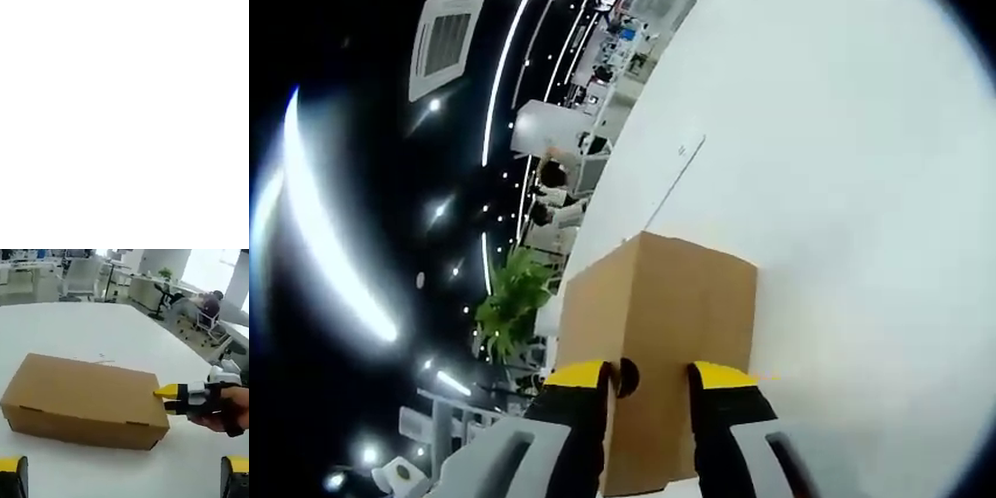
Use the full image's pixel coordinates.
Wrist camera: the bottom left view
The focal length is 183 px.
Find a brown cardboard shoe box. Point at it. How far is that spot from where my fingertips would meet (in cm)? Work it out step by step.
Where the fingertips would meet: at (116, 450), depth ~ 12.4 cm
Brown cardboard shoe box: at (85, 402), depth ~ 30.9 cm
Ahead = object depth - fingertip depth = 30.9 - 12.4 = 18.5 cm
Right of the fingertips ~ -5.8 cm
Down from the fingertips ~ -1.4 cm
Straight-line distance = sqrt(ahead**2 + right**2 + down**2) = sqrt(18.5**2 + (-5.8)**2 + (-1.4)**2) = 19.4 cm
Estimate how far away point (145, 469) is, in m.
0.328
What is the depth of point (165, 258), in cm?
513.6
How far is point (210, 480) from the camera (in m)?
0.326
